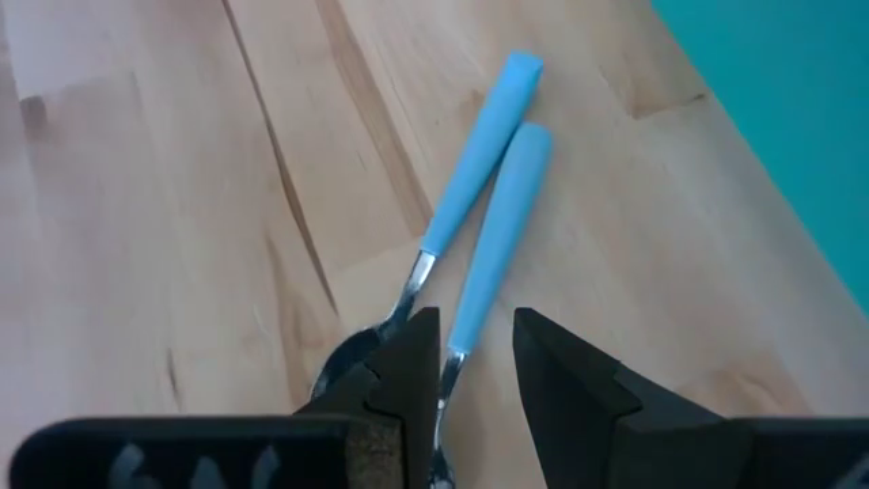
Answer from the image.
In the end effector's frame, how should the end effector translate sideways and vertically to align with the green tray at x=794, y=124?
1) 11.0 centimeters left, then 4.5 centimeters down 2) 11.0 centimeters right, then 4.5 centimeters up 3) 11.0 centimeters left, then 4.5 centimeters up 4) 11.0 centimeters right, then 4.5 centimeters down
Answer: 2
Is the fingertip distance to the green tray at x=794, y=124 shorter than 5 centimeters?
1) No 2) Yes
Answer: 1
